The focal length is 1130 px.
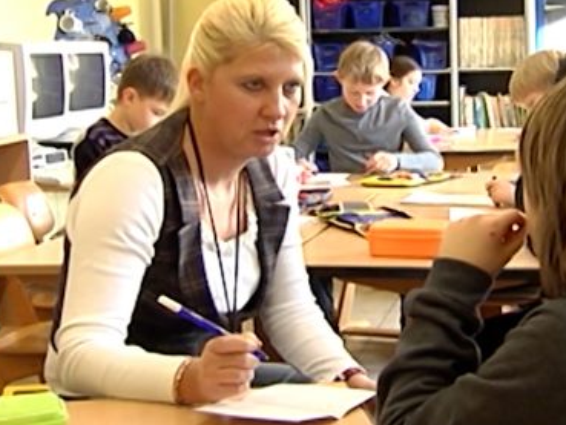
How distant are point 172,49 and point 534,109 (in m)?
6.31

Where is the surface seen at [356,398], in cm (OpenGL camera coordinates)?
(9, -23, -143)

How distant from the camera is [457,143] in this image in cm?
537

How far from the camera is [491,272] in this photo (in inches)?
47.5

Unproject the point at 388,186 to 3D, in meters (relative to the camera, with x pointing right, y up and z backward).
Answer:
(0.35, 0.09, -3.72)

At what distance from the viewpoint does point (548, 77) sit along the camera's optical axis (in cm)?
333

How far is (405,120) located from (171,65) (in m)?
1.40

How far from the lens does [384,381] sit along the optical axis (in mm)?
1174

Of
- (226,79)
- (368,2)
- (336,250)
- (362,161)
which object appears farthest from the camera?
(368,2)

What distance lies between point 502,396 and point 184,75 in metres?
0.99

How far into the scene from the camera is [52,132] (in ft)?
15.9

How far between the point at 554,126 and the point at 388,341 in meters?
3.34

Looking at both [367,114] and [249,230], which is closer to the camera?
[249,230]

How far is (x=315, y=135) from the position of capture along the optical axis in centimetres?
469

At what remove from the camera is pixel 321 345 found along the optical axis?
1868 mm

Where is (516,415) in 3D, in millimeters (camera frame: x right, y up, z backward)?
(211, -184, -1009)

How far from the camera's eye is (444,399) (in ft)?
3.51

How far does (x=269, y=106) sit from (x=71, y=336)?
46 cm

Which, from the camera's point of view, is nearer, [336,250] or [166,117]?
[166,117]

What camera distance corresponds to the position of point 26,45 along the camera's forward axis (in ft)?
14.9

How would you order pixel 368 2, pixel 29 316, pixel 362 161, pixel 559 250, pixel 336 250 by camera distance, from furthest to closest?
pixel 368 2 > pixel 362 161 > pixel 29 316 > pixel 336 250 > pixel 559 250

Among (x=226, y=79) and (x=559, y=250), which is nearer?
(x=559, y=250)

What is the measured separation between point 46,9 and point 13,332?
9.13 feet
